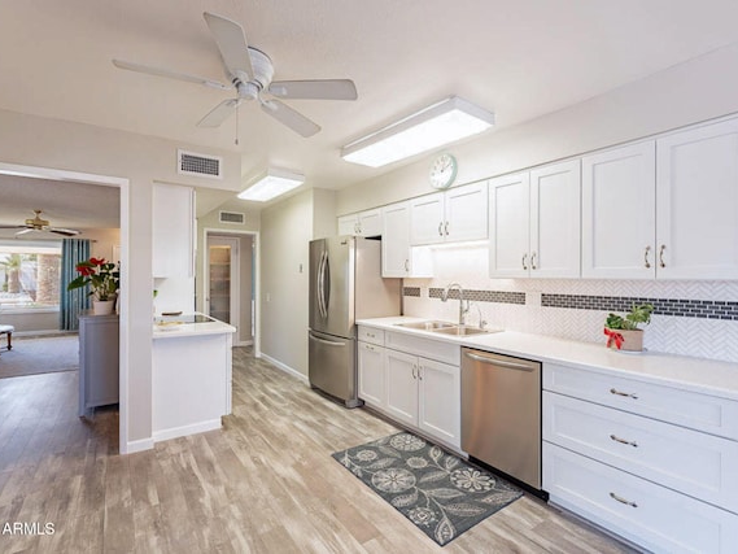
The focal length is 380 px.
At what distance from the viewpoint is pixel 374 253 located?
163 inches

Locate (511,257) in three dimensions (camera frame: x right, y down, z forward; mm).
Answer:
(1074, -146, 2831)

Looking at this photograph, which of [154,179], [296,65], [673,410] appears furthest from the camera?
[154,179]

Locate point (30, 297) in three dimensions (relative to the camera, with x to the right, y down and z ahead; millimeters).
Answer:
(-7889, 483, 9007)

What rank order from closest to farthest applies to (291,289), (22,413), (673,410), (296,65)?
(673,410)
(296,65)
(22,413)
(291,289)

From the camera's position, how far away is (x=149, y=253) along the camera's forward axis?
3072mm

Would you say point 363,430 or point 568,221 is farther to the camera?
point 363,430

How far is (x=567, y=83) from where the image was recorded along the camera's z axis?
2216 mm

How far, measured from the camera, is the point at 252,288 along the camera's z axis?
7310mm

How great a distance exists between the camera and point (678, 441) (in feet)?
5.68

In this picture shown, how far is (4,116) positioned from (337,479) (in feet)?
11.0

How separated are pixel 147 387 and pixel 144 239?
3.90 feet

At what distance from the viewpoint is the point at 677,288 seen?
225 centimetres

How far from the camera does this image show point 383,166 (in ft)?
12.7

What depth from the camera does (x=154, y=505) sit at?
2321mm

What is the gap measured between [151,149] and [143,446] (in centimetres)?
238

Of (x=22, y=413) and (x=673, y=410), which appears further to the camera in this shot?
(x=22, y=413)

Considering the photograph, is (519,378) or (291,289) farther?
(291,289)

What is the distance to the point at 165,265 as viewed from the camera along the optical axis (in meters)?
3.43

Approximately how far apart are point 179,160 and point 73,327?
8.30m

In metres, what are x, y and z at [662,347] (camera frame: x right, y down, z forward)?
(1.81, 0.43, 2.30)

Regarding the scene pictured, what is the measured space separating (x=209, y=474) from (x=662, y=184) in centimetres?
338

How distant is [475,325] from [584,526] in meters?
1.70
